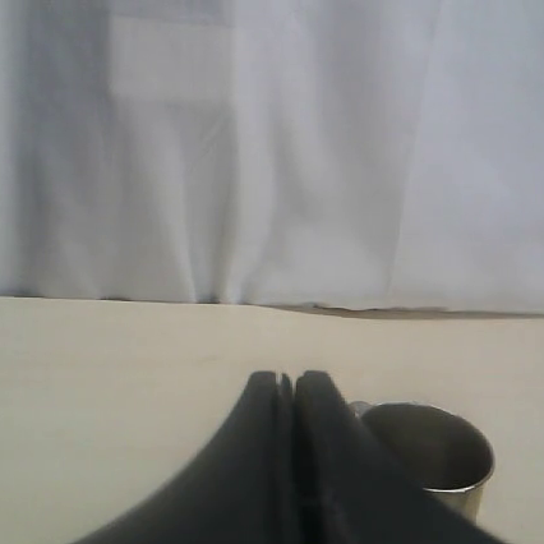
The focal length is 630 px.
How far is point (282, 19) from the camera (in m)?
0.614
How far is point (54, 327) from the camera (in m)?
0.642
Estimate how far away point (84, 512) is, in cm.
41.1
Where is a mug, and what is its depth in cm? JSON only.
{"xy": [437, 446], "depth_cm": 40.9}
